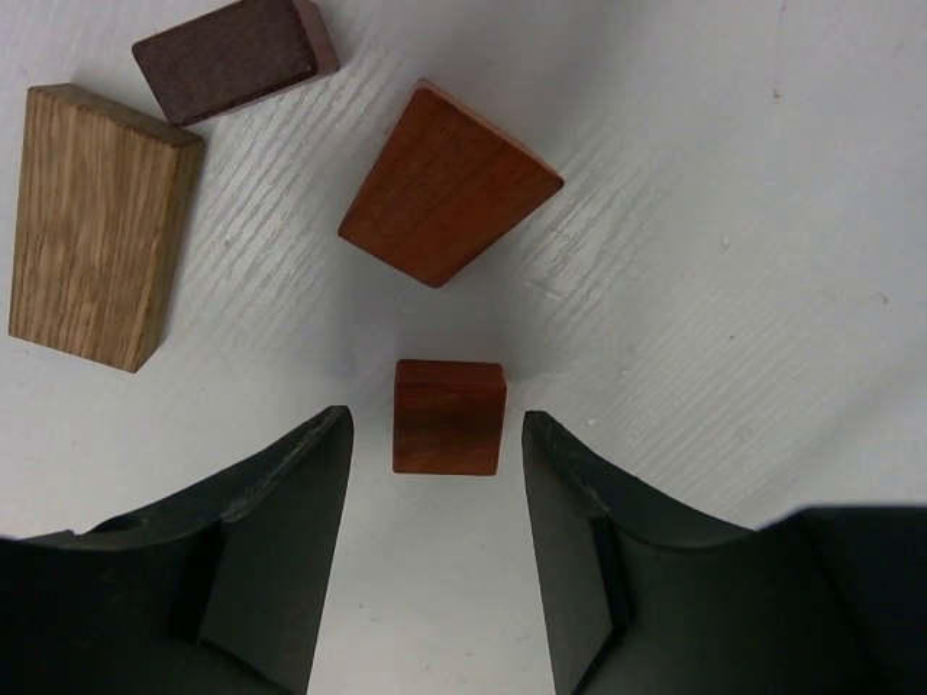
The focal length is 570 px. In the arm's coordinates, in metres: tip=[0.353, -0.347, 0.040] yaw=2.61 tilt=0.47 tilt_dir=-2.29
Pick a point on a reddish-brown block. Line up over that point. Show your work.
Reddish-brown block: pixel (449, 413)
Going straight down, the gripper lands at: (436, 420)
Offset right in the image ~ 0.003 m
Offset up in the image ~ 0.002 m
Image right, in the arm's axes = (cos(yaw), sin(yaw)) = (cos(2.61), sin(2.61)) = (-0.862, 0.507)
Image up, in the arm's axes = (-sin(yaw), cos(yaw)) = (-0.507, -0.862)
Move = offset right * image right + offset up * image up = 0.003 * (-0.862, 0.507) + 0.002 * (-0.507, -0.862) = (-0.004, 0.000) m
New position = tip + move = (0.353, -0.347) + (-0.004, 0.000) = (0.349, -0.347) m
Distance to move = sqrt((-0.004)**2 + 0.000**2) = 0.004 m
Lined up already (within 0.02 m)? 0.004 < 0.02, so yes
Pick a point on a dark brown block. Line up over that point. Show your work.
Dark brown block: pixel (249, 49)
Going straight down, the gripper lands at: (436, 420)
Offset right in the image ~ -0.031 m
Offset up in the image ~ 0.085 m
Image right, in the arm's axes = (cos(yaw), sin(yaw)) = (cos(2.61), sin(2.61)) = (-0.862, 0.507)
Image up, in the arm's axes = (-sin(yaw), cos(yaw)) = (-0.507, -0.862)
Move = offset right * image right + offset up * image up = -0.031 * (-0.862, 0.507) + 0.085 * (-0.507, -0.862) = (-0.016, -0.089) m
New position = tip + move = (0.353, -0.347) + (-0.016, -0.089) = (0.337, -0.436) m
Distance to move = sqrt((-0.016)**2 + (-0.089)**2) = 0.090 m
Lined up already (within 0.02 m)? 0.090 >= 0.02, so no
